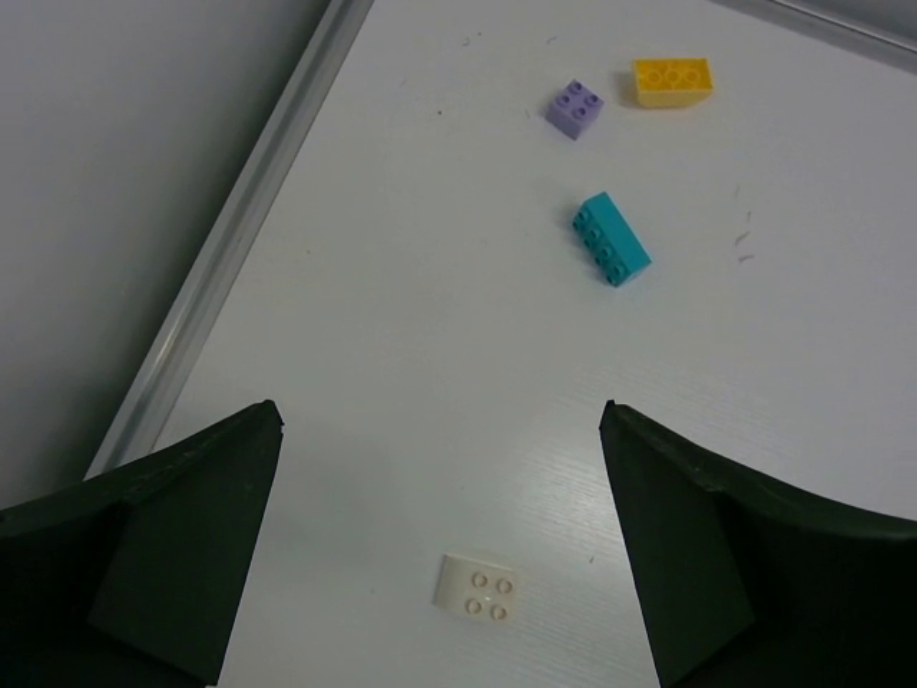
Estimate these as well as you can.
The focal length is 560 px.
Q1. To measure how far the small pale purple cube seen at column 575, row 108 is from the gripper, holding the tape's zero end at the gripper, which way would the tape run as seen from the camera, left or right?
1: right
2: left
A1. 1: right

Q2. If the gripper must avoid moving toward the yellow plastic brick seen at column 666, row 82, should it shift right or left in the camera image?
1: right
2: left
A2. 2: left

